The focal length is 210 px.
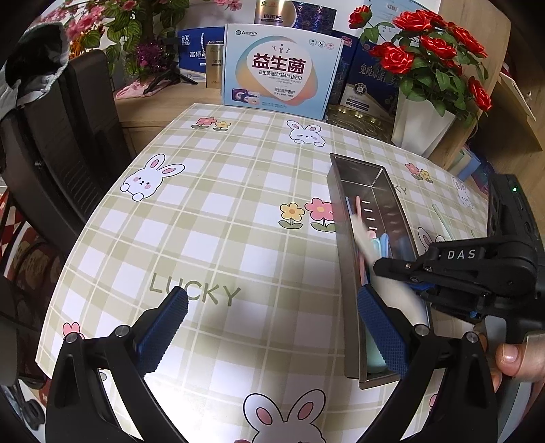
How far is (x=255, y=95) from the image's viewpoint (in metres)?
0.460

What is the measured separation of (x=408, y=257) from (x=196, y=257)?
9.46 inches

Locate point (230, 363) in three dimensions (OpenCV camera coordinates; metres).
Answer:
(-0.035, 0.120, 0.153)

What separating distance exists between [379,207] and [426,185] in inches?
7.86

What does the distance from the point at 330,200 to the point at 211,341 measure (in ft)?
0.744

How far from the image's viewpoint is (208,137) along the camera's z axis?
1.099 feet

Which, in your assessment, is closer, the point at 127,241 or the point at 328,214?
the point at 127,241

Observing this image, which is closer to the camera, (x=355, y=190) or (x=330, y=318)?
(x=330, y=318)

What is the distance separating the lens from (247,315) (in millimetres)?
181

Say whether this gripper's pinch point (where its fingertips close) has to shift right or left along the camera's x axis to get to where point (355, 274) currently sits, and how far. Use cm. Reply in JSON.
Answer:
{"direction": "right", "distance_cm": 7.5}

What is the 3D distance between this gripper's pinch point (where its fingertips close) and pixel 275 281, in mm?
77

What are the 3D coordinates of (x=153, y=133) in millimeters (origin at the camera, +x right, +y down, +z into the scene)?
(-316, -251, 458)

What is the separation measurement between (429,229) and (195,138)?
0.435 m

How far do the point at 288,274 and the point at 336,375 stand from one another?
116 millimetres

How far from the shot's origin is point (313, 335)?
17.7 centimetres

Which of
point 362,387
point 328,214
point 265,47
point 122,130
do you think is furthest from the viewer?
point 122,130

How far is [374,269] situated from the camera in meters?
0.179

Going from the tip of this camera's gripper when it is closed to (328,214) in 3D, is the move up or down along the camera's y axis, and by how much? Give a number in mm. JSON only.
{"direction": "up", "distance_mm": 50}

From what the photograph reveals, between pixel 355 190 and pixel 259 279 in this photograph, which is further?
pixel 355 190

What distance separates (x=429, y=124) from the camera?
1.136ft

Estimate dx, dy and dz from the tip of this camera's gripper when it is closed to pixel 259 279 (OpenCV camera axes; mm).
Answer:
(-12, 18, 74)

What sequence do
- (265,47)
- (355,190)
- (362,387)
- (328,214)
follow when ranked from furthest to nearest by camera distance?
(265,47) → (355,190) → (328,214) → (362,387)

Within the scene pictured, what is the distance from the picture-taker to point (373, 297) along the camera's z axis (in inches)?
3.56

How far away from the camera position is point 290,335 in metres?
0.175

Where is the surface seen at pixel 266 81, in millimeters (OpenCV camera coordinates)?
(-12, -355, 424)

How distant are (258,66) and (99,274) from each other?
512 mm

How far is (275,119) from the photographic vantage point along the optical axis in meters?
0.404
